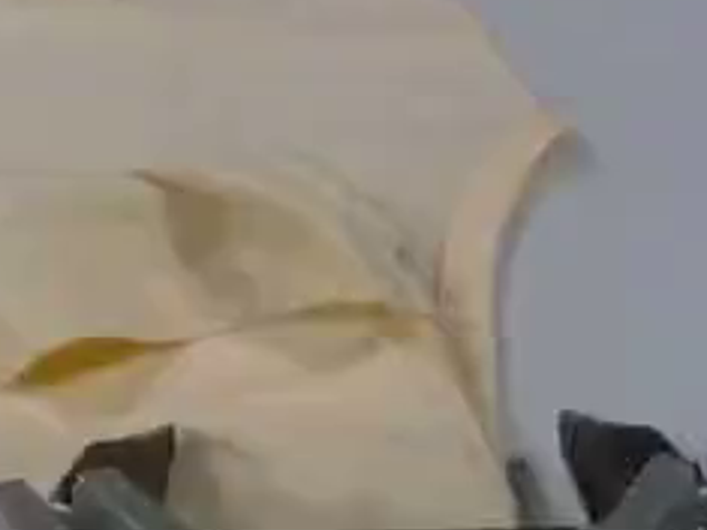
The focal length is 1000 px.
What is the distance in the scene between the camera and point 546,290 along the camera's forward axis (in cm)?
29.3

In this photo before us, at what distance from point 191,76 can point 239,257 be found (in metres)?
0.126

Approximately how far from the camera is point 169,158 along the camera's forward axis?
344mm

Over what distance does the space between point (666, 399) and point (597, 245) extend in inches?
2.66

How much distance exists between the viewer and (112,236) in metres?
0.302

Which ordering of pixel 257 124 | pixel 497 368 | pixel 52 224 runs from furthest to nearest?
pixel 257 124
pixel 52 224
pixel 497 368

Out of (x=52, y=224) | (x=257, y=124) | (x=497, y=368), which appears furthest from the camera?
(x=257, y=124)

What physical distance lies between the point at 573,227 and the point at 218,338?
0.403 ft

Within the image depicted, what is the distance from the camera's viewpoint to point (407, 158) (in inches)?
13.75

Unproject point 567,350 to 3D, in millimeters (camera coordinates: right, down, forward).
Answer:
(58, 23, 273)

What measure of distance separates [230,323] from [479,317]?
0.069 metres

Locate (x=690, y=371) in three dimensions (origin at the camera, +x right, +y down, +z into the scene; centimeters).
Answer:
(9.0, 2.8, 26.8)

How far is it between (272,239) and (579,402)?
0.327 ft

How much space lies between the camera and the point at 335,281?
11.20 inches

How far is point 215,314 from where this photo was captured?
0.277 meters

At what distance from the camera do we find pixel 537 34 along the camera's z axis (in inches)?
17.23

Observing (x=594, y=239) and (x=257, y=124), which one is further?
(x=257, y=124)

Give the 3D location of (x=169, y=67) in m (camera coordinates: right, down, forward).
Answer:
(-0.073, -0.079, 0.395)

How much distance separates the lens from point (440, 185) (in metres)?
0.336

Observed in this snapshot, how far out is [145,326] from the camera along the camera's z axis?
27.3cm

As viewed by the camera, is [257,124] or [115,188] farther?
[257,124]

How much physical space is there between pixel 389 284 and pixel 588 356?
0.058 metres
